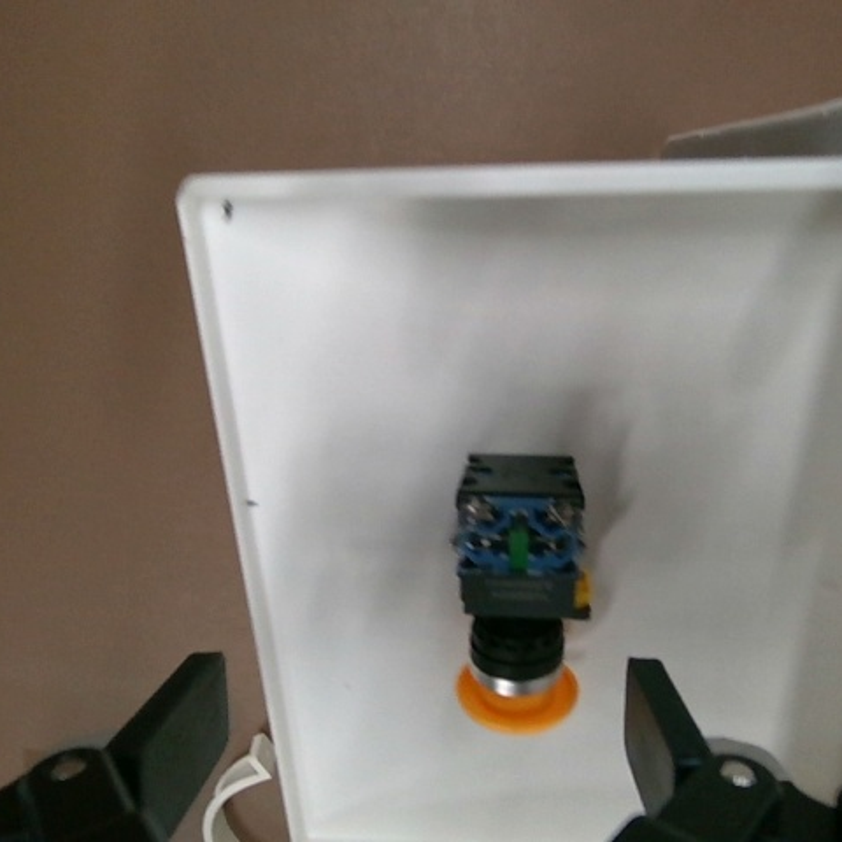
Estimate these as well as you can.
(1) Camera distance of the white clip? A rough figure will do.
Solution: 50 cm.
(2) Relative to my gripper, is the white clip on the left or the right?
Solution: Left.
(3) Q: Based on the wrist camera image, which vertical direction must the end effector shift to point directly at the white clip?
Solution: Down.
